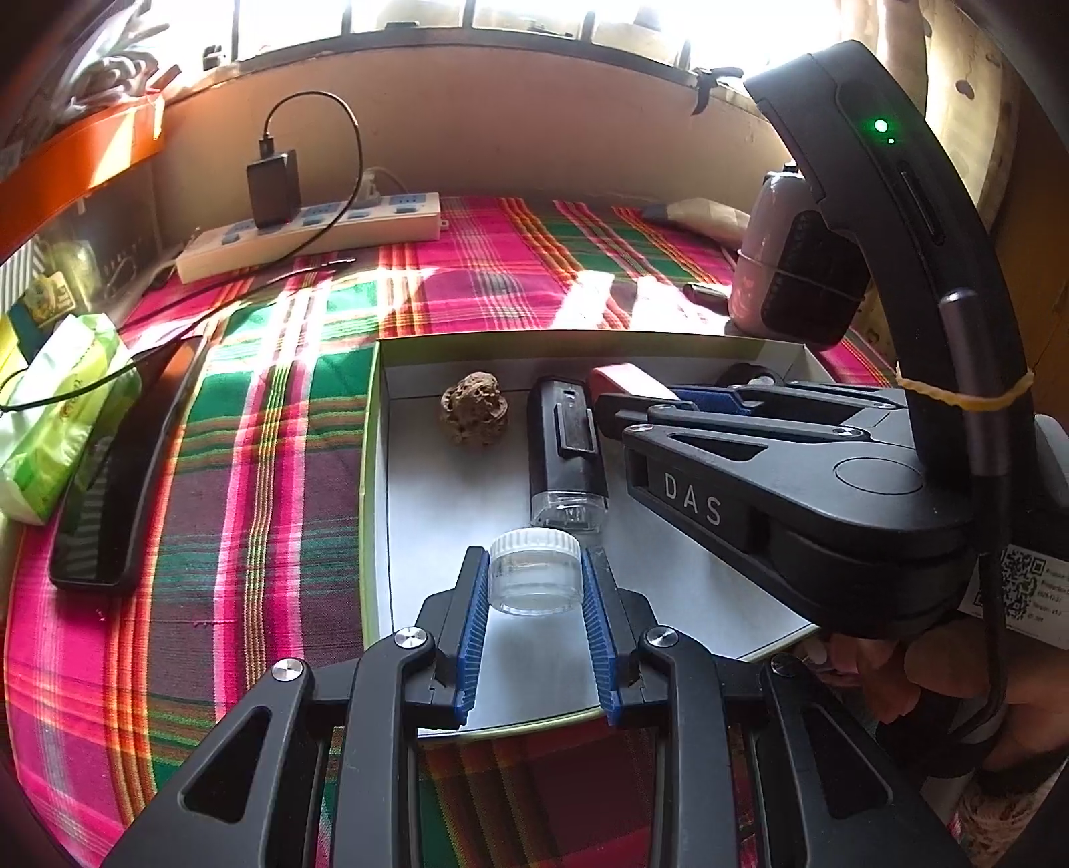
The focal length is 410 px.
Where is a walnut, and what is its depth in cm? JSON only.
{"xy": [473, 411], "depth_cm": 15.1}
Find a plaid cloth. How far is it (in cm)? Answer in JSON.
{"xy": [250, 499], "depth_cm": 14.2}
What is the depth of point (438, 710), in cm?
6.4
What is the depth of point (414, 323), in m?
0.222
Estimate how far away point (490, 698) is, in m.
0.111
